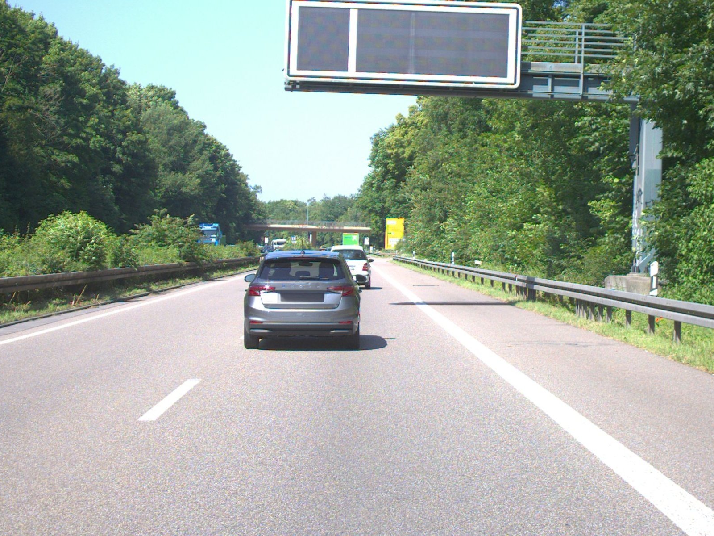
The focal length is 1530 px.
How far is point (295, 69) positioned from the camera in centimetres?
3603

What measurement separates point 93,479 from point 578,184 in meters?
45.0

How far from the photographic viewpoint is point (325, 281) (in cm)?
2092

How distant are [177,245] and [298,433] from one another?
5266 cm

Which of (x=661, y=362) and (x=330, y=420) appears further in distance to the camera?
(x=661, y=362)

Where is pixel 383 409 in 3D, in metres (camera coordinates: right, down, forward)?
(0.24, 1.29, 14.06)

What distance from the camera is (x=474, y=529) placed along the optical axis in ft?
27.0

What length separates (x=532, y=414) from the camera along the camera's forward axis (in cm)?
1381

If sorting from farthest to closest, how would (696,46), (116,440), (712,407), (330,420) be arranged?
(696,46) > (712,407) > (330,420) > (116,440)

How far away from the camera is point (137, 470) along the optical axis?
33.9 ft

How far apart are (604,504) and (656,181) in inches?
1127

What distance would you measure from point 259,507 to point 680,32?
1004 inches

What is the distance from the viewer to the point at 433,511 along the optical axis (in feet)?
28.5

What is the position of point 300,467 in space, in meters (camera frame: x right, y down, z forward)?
(-0.38, 1.35, 10.41)

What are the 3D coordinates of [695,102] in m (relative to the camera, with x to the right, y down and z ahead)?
(6.80, -3.29, 30.67)

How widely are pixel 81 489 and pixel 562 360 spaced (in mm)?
11459

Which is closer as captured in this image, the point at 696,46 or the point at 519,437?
the point at 519,437

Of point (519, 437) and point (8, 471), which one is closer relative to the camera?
point (8, 471)

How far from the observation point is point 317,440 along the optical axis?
11891 millimetres

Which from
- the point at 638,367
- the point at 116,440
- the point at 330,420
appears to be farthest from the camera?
the point at 638,367

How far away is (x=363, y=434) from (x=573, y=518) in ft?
12.6

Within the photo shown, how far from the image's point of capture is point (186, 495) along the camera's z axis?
9.23 m

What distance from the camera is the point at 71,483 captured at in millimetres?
9730
